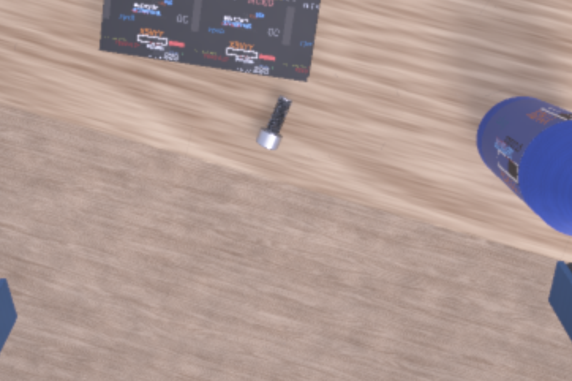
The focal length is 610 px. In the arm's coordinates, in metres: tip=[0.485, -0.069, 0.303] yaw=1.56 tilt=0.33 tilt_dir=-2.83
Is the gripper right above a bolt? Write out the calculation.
Bolt: pixel (274, 125)
Going straight down, the gripper lands at: (321, 88)
Offset right in the image ≈ -0.031 m
Offset up in the image ≈ -0.022 m
Image right, in the arm's axes = (cos(yaw), sin(yaw)) = (cos(1.56), sin(1.56)) = (0.011, 1.000)
Image up, in the arm's axes = (-sin(yaw), cos(yaw)) = (-1.000, 0.011)
Move = offset right × image right + offset up × image up = -0.031 × (0.011, 1.000) + (-0.022) × (-1.000, 0.011) = (0.022, -0.031) m
Goal = tip + move = (0.485, -0.069) + (0.022, -0.031) = (0.507, -0.100) m
Distance to move = √(0.022² + (-0.031)²) = 0.038 m
Lined up (within 0.02 m)? 0.038 ≥ 0.02, so no
